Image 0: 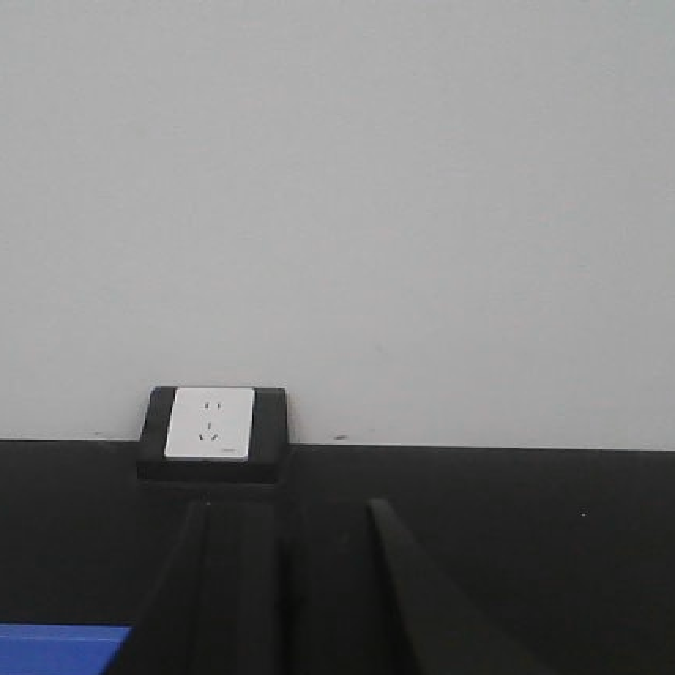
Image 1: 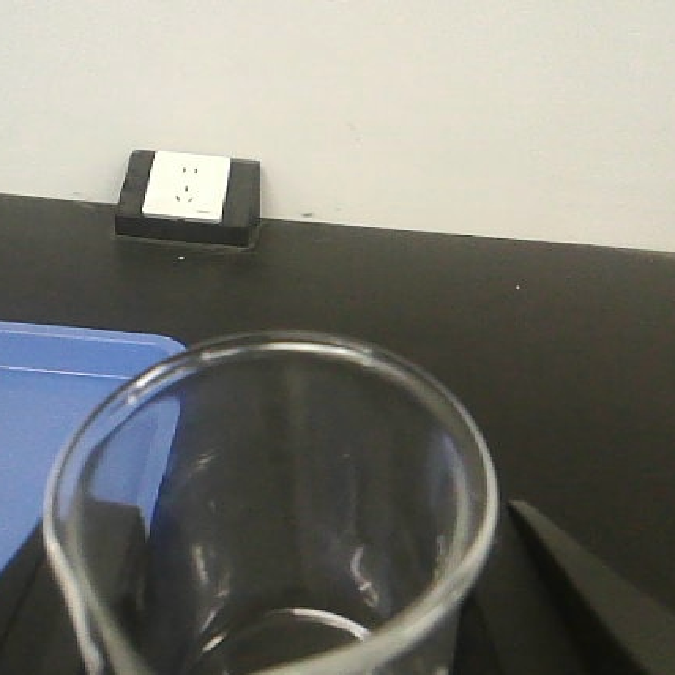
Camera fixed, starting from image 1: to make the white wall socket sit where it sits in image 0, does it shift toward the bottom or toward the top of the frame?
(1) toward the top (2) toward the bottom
(2) toward the bottom
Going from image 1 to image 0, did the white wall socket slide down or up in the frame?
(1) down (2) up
(1) down
